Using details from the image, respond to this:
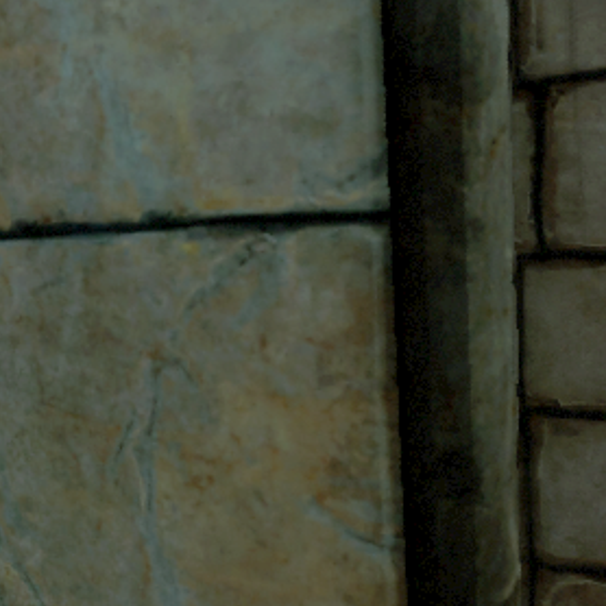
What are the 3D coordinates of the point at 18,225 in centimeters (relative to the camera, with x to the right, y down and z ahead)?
(-31, -9, 77)

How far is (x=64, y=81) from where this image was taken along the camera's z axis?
2.35ft

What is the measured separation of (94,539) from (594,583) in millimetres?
1076

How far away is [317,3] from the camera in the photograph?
0.61 m

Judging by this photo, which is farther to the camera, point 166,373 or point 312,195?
point 166,373

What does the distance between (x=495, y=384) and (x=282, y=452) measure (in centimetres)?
23

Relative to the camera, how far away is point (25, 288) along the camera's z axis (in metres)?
0.79

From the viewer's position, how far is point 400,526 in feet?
2.27

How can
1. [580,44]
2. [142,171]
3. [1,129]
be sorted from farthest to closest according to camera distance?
1. [580,44]
2. [1,129]
3. [142,171]

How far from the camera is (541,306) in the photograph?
1360 millimetres

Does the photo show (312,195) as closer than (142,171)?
Yes

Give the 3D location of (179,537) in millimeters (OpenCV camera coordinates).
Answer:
(-129, 247, 785)

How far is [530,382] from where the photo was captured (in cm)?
141

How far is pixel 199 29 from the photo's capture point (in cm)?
65

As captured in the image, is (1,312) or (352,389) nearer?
(352,389)

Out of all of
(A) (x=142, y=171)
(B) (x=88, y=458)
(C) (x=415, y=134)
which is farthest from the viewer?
(B) (x=88, y=458)

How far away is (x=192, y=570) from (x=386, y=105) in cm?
53

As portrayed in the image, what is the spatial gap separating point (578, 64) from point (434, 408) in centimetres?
92

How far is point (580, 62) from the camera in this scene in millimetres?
1235

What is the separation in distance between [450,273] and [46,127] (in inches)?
17.7

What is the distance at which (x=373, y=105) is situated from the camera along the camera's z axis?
0.61m

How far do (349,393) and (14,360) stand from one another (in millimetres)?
393

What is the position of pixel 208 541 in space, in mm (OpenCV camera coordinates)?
(-98, 249, 773)
